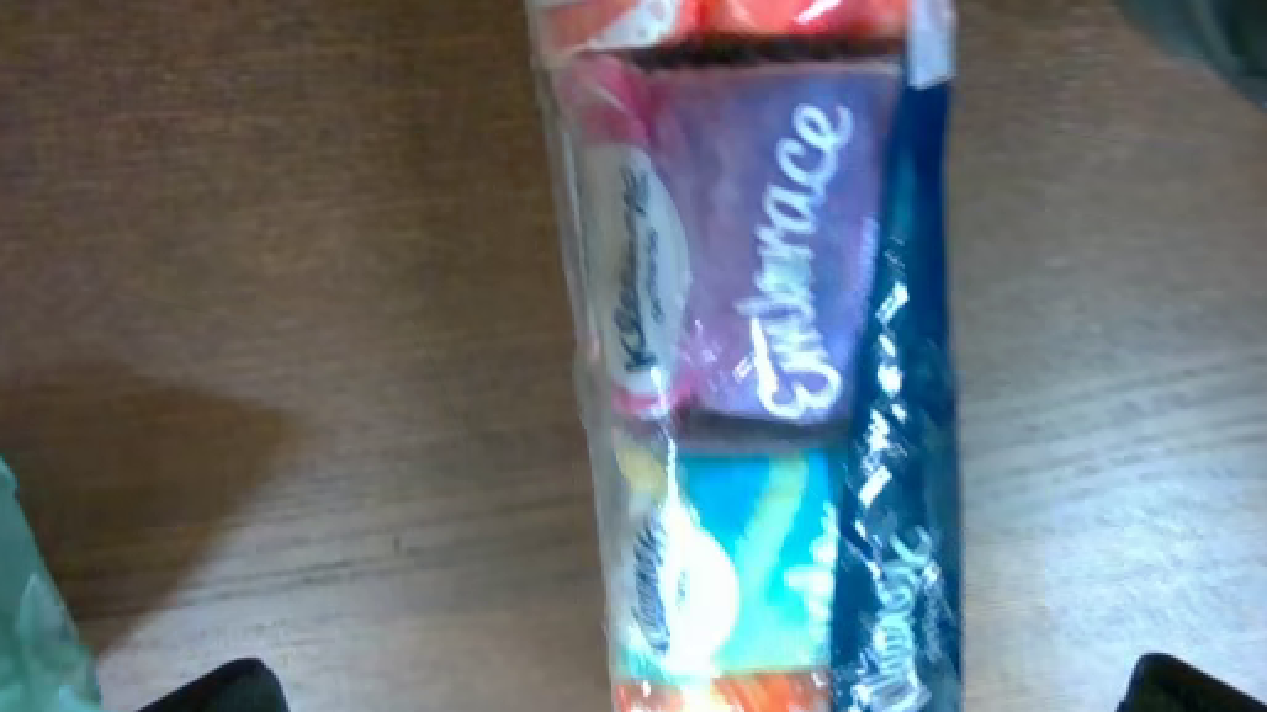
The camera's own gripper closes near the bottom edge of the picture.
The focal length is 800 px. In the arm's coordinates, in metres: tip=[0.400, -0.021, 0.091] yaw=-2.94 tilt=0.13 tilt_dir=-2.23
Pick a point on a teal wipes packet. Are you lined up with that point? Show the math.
Teal wipes packet: at (733, 543)
Spot straight below the gripper: (703, 542)
Gap right in the picture ≈ 0.005 m
Gap up in the picture ≈ 0.000 m
Picture right, in the arm's axes = (cos(yaw), sin(yaw)) = (cos(-2.94), sin(-2.94)) = (-0.980, -0.200)
Picture up, in the arm's axes = (-sin(yaw), cos(yaw)) = (0.200, -0.980)
Move = gap right × picture right + gap up × picture up = 0.005 × (-0.980, -0.200) + 0.000 × (0.200, -0.980) = (-0.005, -0.001) m
New position = tip + move = (0.400, -0.021) + (-0.005, -0.001) = (0.395, -0.022) m
Length of the move = √((-0.005)² + (-0.001)²) = 0.005 m
Lined up (within 0.02 m)? 0.005 < 0.02, so yes
